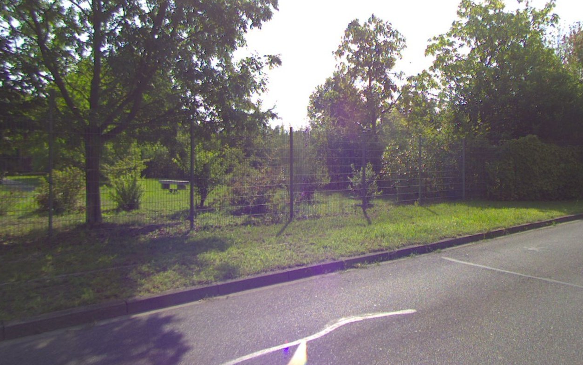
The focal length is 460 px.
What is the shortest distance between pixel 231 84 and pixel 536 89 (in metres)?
12.6

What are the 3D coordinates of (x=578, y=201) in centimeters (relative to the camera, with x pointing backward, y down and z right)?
(-1489, 58, 937)

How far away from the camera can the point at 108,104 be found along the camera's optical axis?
9159 millimetres

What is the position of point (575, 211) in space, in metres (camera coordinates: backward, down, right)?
(-12.05, 0.73, 7.52)

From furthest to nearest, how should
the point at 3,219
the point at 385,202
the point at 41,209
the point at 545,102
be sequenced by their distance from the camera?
1. the point at 545,102
2. the point at 385,202
3. the point at 41,209
4. the point at 3,219

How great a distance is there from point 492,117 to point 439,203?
5.96m

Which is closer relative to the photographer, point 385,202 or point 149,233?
point 149,233

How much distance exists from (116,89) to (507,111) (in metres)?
15.5

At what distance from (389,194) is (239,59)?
9.78 m

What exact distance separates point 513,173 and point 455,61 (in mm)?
10510

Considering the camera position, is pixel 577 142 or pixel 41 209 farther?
pixel 577 142

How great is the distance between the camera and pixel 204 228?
30.3 ft

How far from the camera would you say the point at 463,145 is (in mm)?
16563

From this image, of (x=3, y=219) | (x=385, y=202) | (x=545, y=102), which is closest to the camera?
(x=3, y=219)

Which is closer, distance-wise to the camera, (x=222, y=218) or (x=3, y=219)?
(x=222, y=218)

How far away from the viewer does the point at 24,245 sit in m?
8.00

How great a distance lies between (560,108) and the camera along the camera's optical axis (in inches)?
639

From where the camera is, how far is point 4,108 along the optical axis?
25.9 ft

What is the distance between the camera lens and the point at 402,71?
29222 mm

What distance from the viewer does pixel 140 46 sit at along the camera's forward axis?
7.68 m

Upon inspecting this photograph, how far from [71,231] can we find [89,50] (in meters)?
3.41

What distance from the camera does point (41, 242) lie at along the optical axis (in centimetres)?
829

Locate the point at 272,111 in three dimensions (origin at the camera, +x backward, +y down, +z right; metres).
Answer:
(-31.50, -4.67, -1.28)
